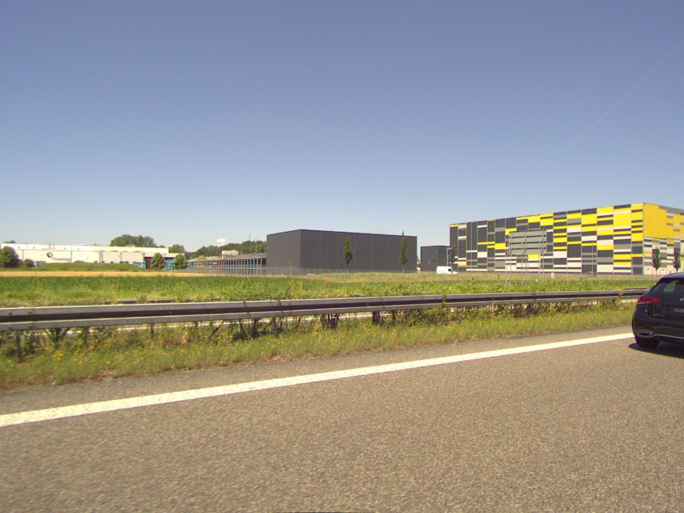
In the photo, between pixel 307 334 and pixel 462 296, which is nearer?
pixel 307 334

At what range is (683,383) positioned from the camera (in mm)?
5546

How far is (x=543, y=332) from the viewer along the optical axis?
30.1 ft

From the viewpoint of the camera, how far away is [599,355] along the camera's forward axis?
705 centimetres

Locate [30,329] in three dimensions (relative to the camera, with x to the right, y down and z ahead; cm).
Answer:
(-460, 103, 603)

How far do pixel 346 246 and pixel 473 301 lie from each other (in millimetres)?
68235

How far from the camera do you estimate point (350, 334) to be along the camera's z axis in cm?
720

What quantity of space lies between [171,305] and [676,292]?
24.1 ft

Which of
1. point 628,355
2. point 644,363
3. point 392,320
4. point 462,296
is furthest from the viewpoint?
point 462,296

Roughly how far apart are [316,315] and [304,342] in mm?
1534

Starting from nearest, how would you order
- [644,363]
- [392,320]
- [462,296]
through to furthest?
[644,363], [392,320], [462,296]

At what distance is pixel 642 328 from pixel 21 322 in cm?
851

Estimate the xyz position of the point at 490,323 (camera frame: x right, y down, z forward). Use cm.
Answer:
(313, 136, 902)

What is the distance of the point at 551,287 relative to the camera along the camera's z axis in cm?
1258

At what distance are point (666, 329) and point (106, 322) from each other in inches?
310

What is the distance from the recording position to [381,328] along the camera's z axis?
27.5 feet

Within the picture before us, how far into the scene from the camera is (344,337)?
757 cm

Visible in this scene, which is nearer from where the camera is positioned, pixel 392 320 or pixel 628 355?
pixel 628 355

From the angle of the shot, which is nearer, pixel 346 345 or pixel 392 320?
pixel 346 345

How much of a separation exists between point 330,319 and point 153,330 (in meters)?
3.47

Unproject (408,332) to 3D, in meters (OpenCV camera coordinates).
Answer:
(1.26, 1.40, 8.11)

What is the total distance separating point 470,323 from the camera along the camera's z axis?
30.8 feet

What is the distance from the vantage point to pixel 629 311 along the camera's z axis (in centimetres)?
608
